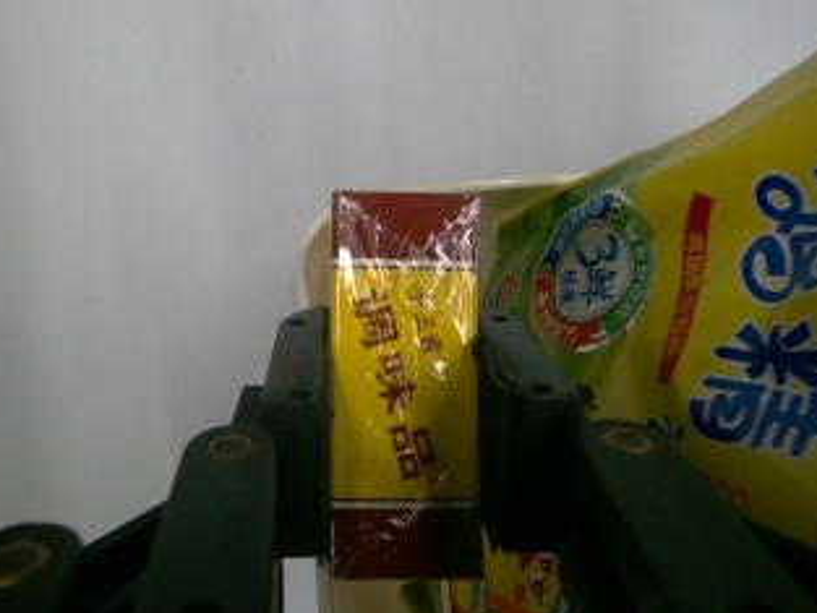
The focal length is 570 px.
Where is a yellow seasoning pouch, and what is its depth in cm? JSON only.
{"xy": [403, 520], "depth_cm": 9.2}
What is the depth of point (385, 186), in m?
0.223
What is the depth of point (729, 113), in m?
0.116
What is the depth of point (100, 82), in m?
0.208
